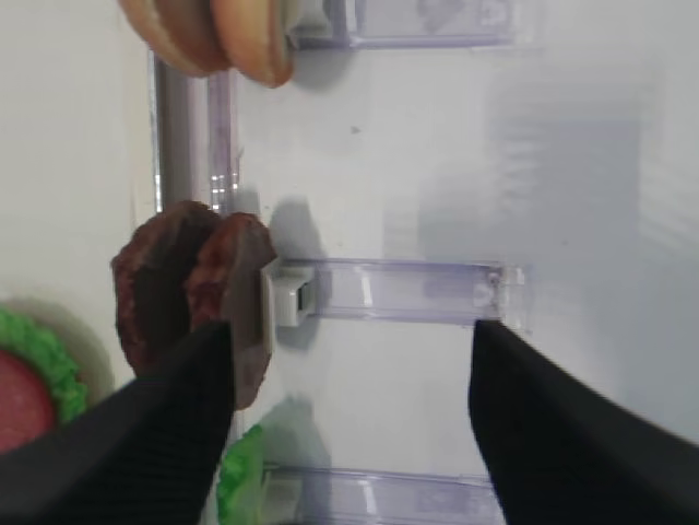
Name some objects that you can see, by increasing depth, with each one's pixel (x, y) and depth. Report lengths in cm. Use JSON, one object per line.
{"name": "toy burger bun", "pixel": [252, 36], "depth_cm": 20.5}
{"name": "toy burger bun", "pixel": [181, 33], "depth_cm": 21.1}
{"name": "brown toy meat patty", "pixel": [225, 282], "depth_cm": 21.8}
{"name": "brown toy meat patty", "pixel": [150, 273], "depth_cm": 22.1}
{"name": "green toy lettuce", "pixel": [239, 489], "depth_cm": 24.8}
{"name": "clear plastic rail", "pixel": [319, 23], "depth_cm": 26.3}
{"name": "brown toy meat patty", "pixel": [26, 407], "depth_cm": 29.8}
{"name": "clear plastic rail", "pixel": [350, 289], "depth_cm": 30.1}
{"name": "green toy lettuce", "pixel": [37, 346], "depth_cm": 30.3}
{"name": "clear plastic rail", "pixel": [324, 497], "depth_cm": 32.0}

